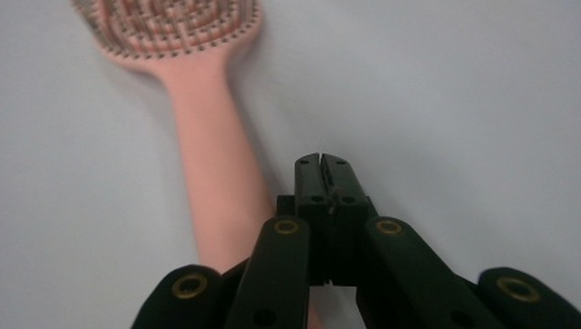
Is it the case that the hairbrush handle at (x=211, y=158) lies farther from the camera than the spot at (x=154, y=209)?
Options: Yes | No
No
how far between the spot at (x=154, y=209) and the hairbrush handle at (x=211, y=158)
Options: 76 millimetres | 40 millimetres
40 millimetres
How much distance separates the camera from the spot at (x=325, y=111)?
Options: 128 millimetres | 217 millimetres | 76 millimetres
128 millimetres
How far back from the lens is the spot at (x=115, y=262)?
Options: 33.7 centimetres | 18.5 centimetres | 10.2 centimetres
10.2 centimetres
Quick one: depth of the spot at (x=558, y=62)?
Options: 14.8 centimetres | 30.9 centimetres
14.8 centimetres
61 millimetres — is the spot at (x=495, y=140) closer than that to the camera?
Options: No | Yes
No
